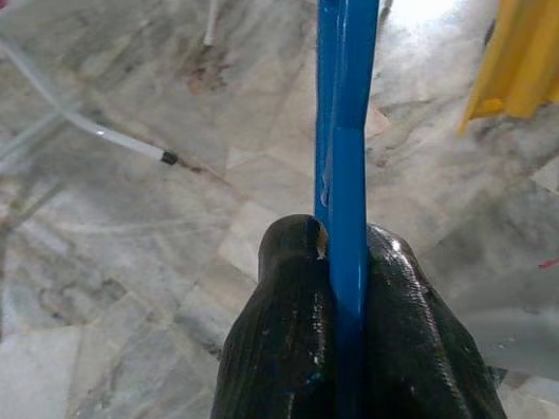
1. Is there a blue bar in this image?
yep
